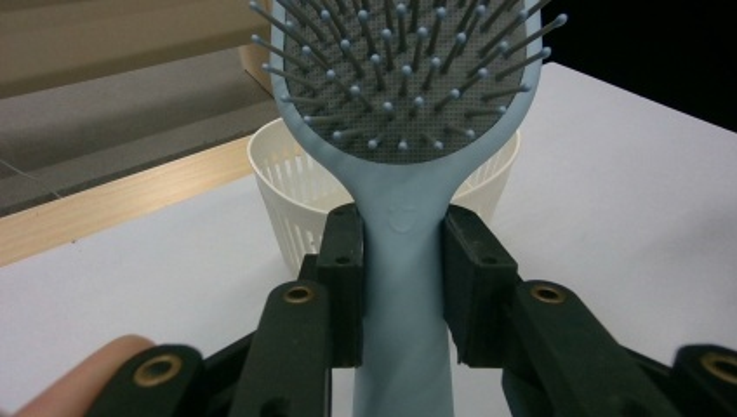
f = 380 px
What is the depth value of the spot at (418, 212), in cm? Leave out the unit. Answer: 9.2
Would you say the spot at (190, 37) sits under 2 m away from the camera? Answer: yes
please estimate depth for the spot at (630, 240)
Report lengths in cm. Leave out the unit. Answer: 29.9
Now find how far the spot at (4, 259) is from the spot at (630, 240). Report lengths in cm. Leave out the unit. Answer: 51.4
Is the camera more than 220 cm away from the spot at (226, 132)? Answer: no
